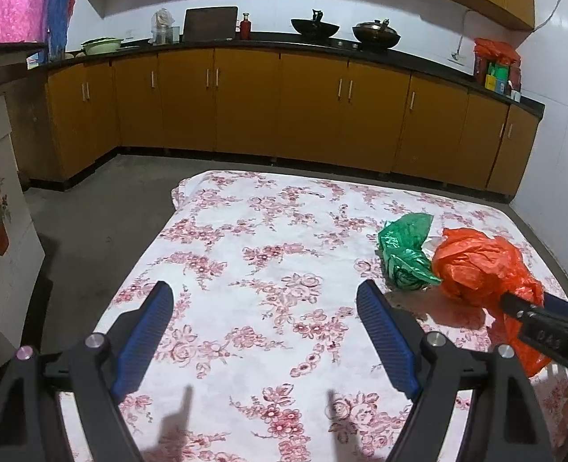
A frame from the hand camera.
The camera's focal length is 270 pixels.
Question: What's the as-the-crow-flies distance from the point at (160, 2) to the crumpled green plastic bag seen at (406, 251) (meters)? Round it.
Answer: Estimated: 2.4 meters.

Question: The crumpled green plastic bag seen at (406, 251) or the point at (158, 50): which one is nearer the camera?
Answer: The crumpled green plastic bag seen at (406, 251) is closest.

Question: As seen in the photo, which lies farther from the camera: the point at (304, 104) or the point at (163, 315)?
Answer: It's the point at (304, 104).

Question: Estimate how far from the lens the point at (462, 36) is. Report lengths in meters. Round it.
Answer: It's about 1.4 meters away.

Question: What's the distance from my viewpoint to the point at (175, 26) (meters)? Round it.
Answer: Close to 1.5 meters.

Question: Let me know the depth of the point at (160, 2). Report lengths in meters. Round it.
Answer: About 1.4 meters from the camera.

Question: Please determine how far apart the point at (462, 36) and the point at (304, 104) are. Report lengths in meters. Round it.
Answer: I'd say 1.6 meters.

